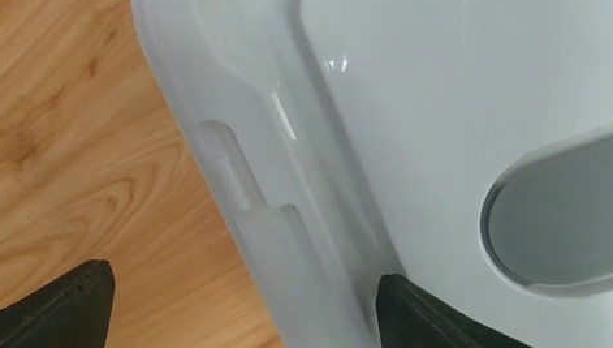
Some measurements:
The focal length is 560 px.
Prompt: Need depth of the point at (142, 147) from the camera. I need it in millimetres. Tell me briefly.
Response: Roughly 311 millimetres.

Prompt: Say which is more distant from the camera: the point at (102, 77) or the point at (163, 39). Tell me briefly.
Response: The point at (102, 77) sits farther back.

Prompt: Work out how far the point at (164, 7) is from the camera's viewpoint. I need it in millimetres. Tell me briefly.
Response: About 133 millimetres from the camera.

Prompt: I'd like the distance from the camera to the point at (180, 30). I need it in millimetres. Tell me briefly.
Response: I'd say 133 millimetres.

Prompt: How far away does the point at (352, 104) sit from the point where this was shot in millimetres? Tell me briefly.
Response: 135 millimetres, roughly.

Prompt: How far does the camera sit from the point at (372, 0) in millimetres? Tell me briefly.
Response: The point at (372, 0) sits about 130 millimetres away.

